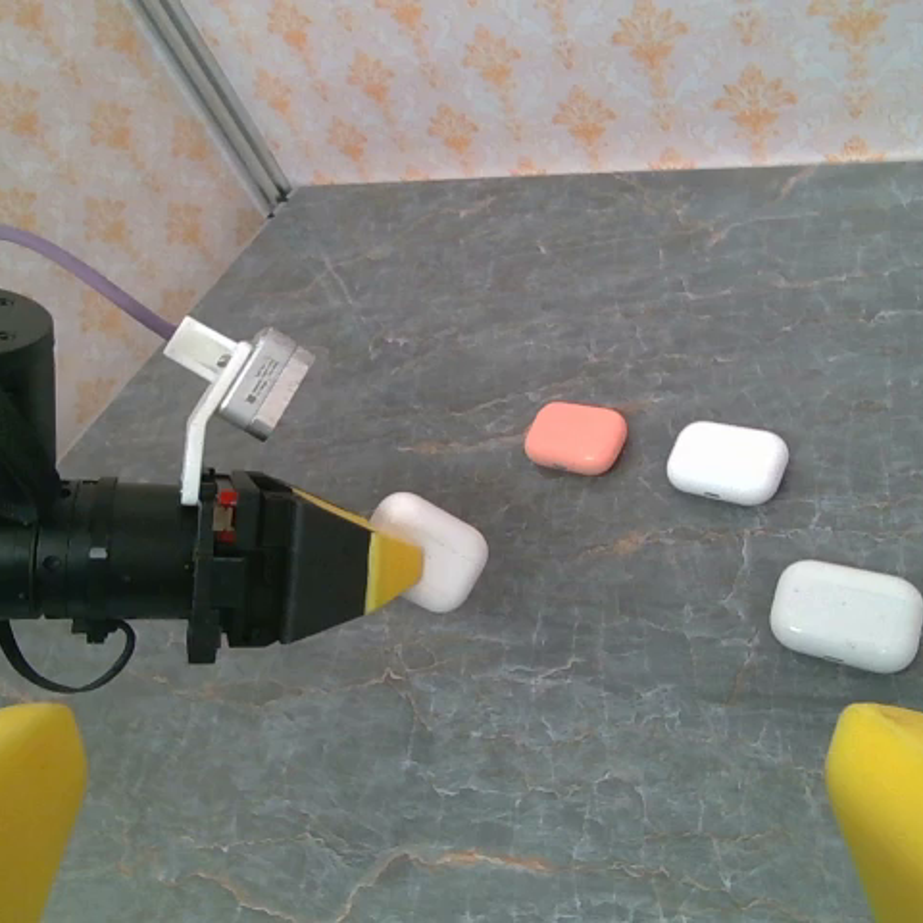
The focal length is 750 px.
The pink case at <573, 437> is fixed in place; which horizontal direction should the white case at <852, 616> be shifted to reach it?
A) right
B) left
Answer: B) left
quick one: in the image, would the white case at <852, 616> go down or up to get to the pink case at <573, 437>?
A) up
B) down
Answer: A) up
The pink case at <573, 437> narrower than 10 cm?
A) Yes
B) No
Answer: A) Yes
